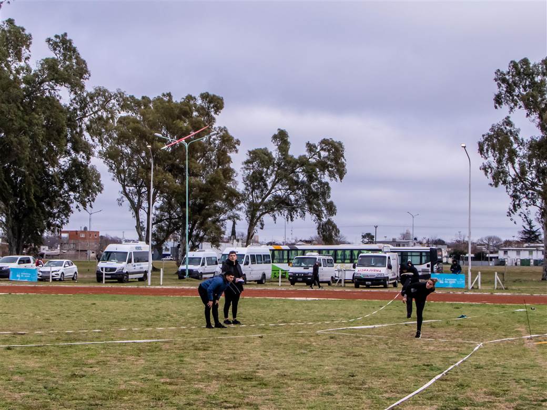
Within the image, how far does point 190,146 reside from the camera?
65.4 metres

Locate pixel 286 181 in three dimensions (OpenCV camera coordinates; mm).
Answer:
(1267, -2302, 69812)

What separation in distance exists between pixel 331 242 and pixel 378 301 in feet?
140

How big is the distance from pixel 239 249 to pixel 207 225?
15173 millimetres

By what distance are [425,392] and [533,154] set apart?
169 ft

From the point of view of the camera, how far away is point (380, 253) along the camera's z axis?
1786 inches

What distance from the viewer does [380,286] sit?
47250mm

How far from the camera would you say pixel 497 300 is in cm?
3031

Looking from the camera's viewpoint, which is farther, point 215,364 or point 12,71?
point 12,71

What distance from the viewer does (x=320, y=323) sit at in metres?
18.3

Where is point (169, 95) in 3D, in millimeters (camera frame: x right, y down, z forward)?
(-9849, -10398, 67312)

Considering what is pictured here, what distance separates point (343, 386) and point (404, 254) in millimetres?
49359

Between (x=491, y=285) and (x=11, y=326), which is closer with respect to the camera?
(x=11, y=326)

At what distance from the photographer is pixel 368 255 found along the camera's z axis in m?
45.0

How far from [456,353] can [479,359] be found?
80 centimetres

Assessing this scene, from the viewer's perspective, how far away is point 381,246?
54312mm

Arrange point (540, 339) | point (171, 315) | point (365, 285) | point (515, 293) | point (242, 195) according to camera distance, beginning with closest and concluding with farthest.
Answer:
point (540, 339)
point (171, 315)
point (515, 293)
point (365, 285)
point (242, 195)

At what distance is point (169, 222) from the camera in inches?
2667

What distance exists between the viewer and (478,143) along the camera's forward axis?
58.5m

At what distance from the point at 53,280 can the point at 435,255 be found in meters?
30.2

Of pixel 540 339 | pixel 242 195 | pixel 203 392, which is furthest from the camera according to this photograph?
pixel 242 195

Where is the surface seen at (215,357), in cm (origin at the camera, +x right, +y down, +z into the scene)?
(-96, 255, 1183)

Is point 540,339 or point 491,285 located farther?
point 491,285
